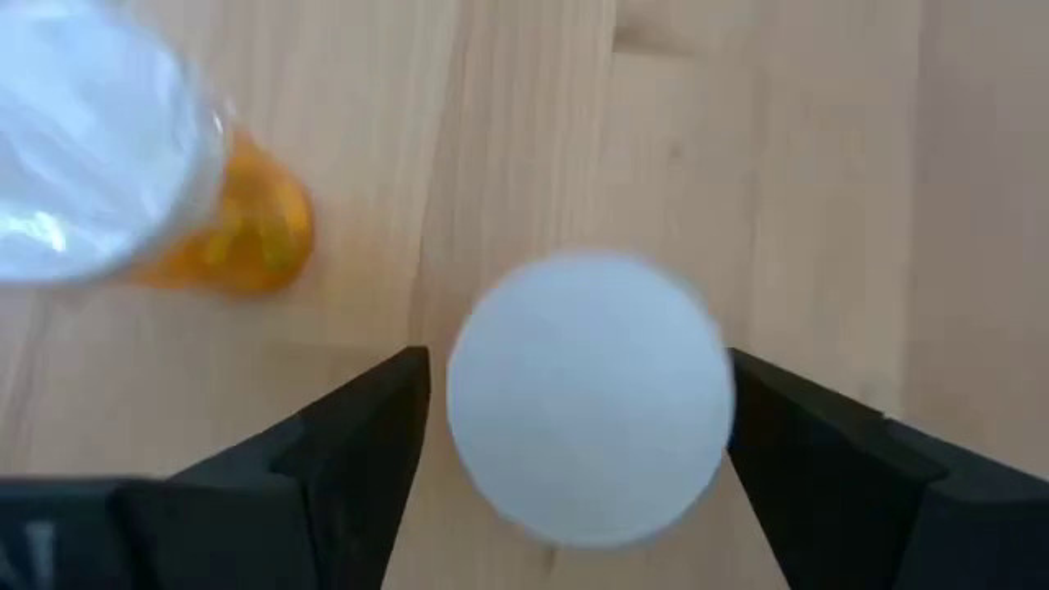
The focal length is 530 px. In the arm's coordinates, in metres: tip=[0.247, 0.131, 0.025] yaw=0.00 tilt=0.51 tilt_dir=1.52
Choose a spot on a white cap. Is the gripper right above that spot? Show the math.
White cap: pixel (592, 395)
Going straight down, the gripper lands at: (572, 382)
Offset right in the image ≈ -0.001 m
Offset up in the image ≈ -0.001 m
Image right, in the arm's axes = (cos(yaw), sin(yaw)) = (cos(0.00), sin(0.00)) = (1.000, 0.000)
Image up, in the arm's axes = (-sin(yaw), cos(yaw)) = (0.000, 1.000)
Move = offset right × image right + offset up × image up = -0.001 × (1.000, 0.000) + (-0.001) × (0.000, 1.000) = (-0.001, -0.001) m
New position = tip + move = (0.247, 0.131) + (-0.001, -0.001) = (0.246, 0.130) m
Length of the move = √((-0.001)² + (-0.001)²) = 0.001 m
Lined up (within 0.02 m)? 0.001 < 0.02, so yes
